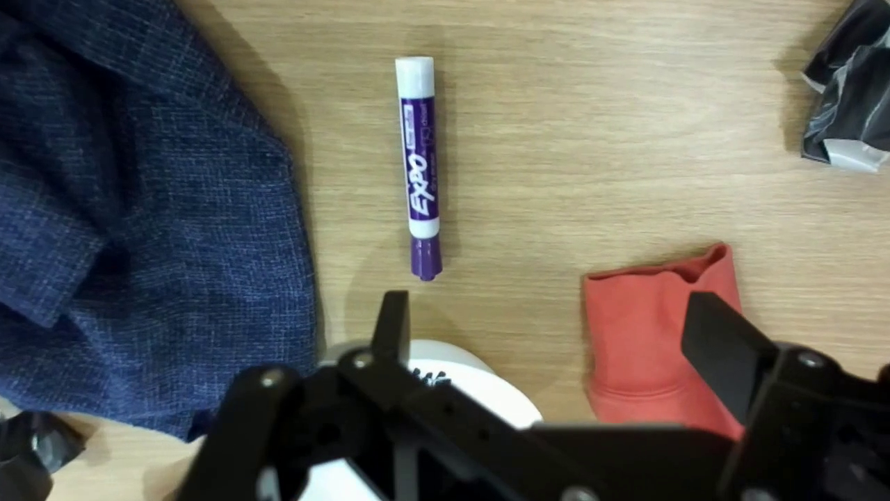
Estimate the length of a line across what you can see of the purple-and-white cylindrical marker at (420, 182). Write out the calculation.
Real span ≈ 12.0 cm
Edges: (413, 56), (427, 281)
Span in pixels = √((427 - 413)² + (281 - 56)²) = 225 px
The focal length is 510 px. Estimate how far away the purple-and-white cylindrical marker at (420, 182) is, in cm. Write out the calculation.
Depth = focal length × real span / span in pixels = 510 × 12.0 / 225 = 27.2 cm
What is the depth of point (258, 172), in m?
0.27
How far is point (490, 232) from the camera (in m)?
0.29
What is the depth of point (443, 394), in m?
0.10
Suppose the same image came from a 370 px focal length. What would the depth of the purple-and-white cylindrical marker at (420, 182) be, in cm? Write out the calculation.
Depth = focal length × real span / span in pixels = 370 × 12.0 / 225 = 19.7 cm
